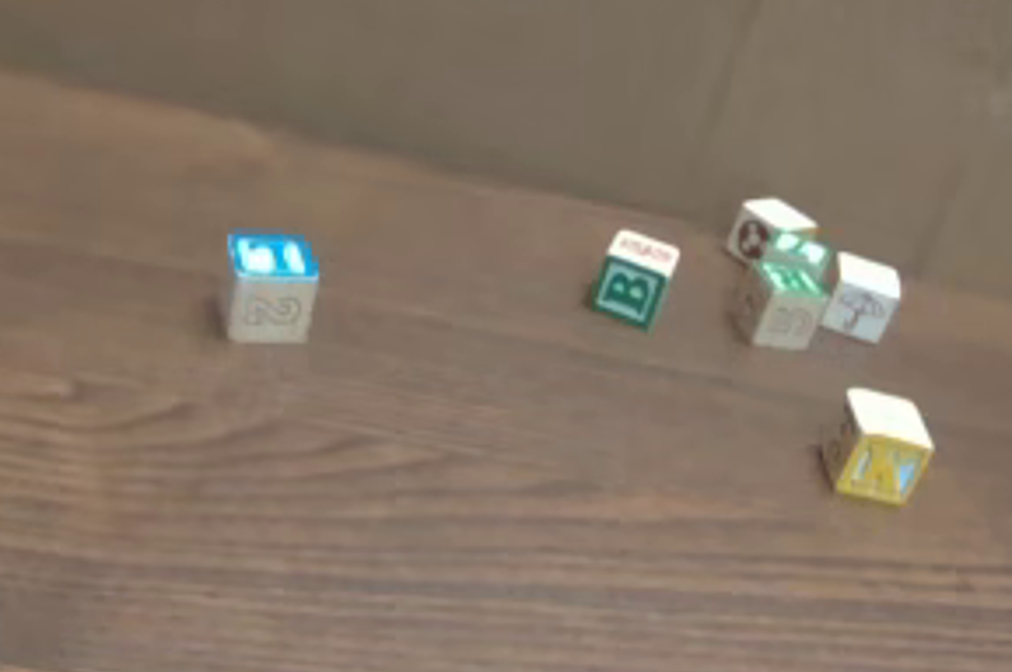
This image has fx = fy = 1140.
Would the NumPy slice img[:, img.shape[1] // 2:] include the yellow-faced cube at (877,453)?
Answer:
Yes
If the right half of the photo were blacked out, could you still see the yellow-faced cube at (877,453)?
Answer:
No
